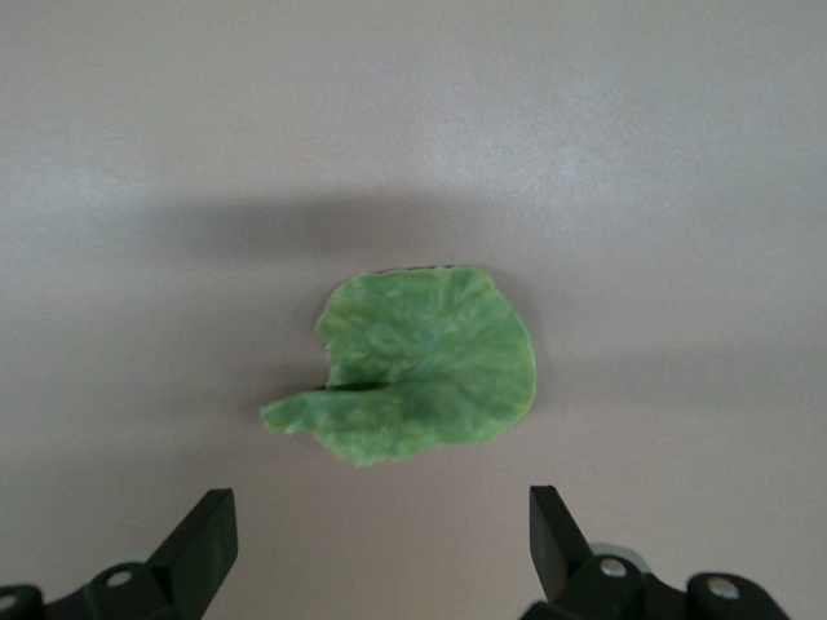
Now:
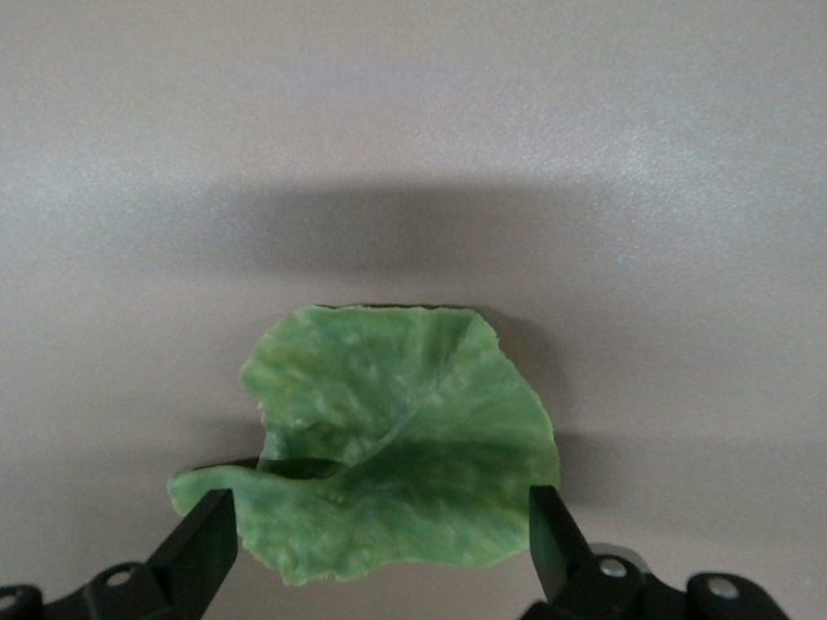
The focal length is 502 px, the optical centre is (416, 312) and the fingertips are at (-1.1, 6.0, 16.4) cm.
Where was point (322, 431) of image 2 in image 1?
[373, 359]
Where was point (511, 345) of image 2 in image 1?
[501, 286]
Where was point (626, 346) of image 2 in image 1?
[572, 283]
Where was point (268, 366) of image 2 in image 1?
[337, 316]
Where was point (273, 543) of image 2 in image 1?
[345, 440]
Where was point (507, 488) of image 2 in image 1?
[502, 384]
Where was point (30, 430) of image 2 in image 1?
[141, 383]
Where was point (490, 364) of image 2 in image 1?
[489, 299]
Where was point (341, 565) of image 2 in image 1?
[394, 449]
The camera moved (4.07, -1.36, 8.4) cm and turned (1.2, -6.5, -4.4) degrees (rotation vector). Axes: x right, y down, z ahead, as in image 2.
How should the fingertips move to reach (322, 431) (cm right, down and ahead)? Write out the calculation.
Same point in image 1: (373, 359)
Lens distortion: small
With the camera's turn undone = (373, 359) rotated by (-1.2, 6.5, 4.4) degrees = (426, 368)
Shift in x = 426 - 322 = 104 px
Pixels from centre = 426 - 416 = 10 px
Depth = (focal length * move right - pixels from centre * move ahead) / shift = (502 * 4.07 - 10 * 8.4) / 104 = (2043.14 - 84) / 104 = 1959.14 / 104 = 18.8 cm
Right of the camera = (x - centre x) * depth / focal length = (322 - 416) * 18.8 / 502 = -3.5 cm
Down from the camera = (y - centre y) * depth / focal length = (431 - 312) * 18.8 / 502 = 4.5 cm
Offset = (right, down, depth) - fingertips = (-3.5, 4.5, 18.8) - (-1.1, 6.0, 16.4) = (-2.4, -1.5, 2.4) cm
Would closing now pinch that exact spot? no
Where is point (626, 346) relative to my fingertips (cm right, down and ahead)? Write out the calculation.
Same point in image 1: (572, 283)
Lens distortion: small
With the camera's turn undone = (572, 283) rotated by (-1.2, 6.5, 4.4) degrees = (638, 307)
Shift in y = 307 - 346 = -39 px
Pixels from centre = 307 - 312 = -5 px
Depth = (focal length * move down - pixels from centre * move ahead) / shift = (502 * (-1.36) - (-5) * 8.4) / (-39) = (-682.72 - (-42)) / (-39) = -640.72 / (-39) = 16.4 cm
Right of the camera = (x - centre x) * depth / focal length = (626 - 416) * 16.4 / 502 = 6.9 cm
Down from the camera = (y - centre y) * depth / focal length = (346 - 312) * 16.4 / 502 = 1.1 cm
Offset = (right, down, depth) - fingertips = (6.9, 1.1, 16.4) - (-1.1, 6.0, 16.4) = (8.0, -4.9, 0.0) cm
Would closing now pinch that exact spot? no
